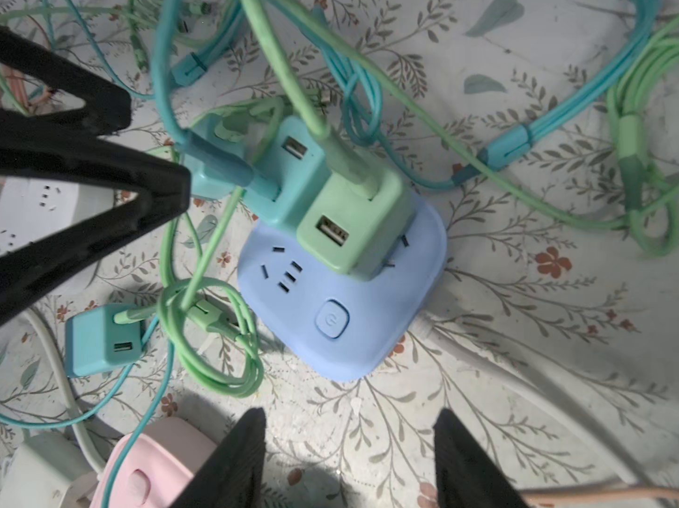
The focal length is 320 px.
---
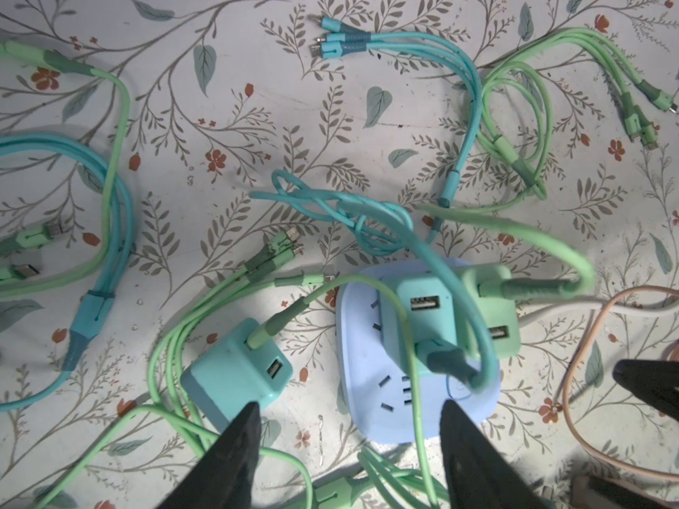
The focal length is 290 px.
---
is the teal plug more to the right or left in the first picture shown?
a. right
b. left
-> b
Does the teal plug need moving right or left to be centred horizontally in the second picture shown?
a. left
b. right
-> b
